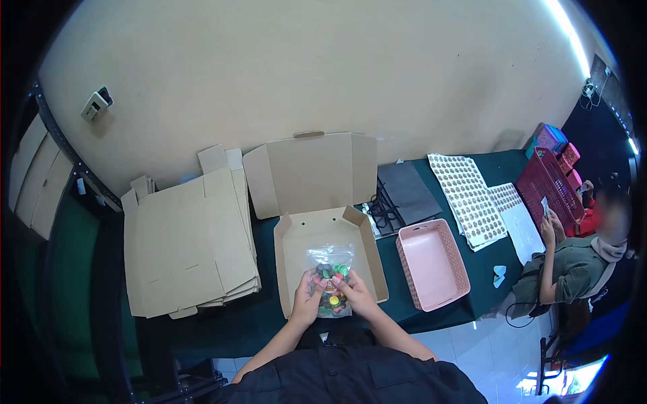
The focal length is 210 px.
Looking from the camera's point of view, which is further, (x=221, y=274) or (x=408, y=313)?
(x=408, y=313)

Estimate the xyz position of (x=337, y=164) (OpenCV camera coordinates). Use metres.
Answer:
(0.040, -0.153, 0.762)

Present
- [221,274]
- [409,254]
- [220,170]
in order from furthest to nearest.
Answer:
[409,254] > [220,170] > [221,274]

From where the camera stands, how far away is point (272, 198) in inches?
29.42

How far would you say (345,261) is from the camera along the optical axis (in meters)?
0.429

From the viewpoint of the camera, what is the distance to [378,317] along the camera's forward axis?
1.221 ft

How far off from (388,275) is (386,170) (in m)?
0.463

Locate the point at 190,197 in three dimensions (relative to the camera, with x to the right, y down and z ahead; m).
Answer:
(-0.431, -0.023, 0.548)

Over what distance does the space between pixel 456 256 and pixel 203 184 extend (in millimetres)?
949

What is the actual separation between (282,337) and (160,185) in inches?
28.64

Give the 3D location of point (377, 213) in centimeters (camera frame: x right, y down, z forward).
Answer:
(20.1, 3.2, 81.4)

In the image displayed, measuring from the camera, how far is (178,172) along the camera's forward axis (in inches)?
25.02

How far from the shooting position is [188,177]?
64.8cm

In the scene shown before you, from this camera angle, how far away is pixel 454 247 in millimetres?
693

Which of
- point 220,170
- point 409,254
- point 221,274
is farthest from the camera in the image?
point 409,254

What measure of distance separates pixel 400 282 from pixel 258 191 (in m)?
0.615

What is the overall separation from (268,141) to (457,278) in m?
0.887

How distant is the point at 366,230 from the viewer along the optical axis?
739 millimetres

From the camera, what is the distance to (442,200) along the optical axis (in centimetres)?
84.0

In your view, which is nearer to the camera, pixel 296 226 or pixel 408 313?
pixel 408 313

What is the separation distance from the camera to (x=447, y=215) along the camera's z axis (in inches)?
31.17

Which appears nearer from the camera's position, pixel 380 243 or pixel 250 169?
pixel 250 169

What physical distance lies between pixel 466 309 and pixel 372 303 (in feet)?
1.689
